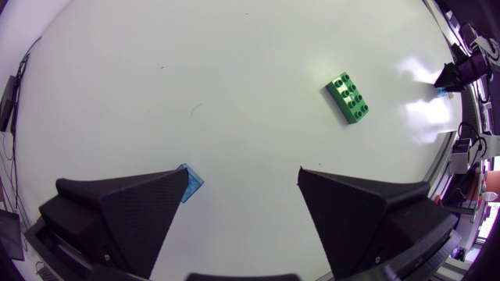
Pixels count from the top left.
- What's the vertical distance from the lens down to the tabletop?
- 20.5 cm
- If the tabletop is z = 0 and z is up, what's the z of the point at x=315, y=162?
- 0.0 cm
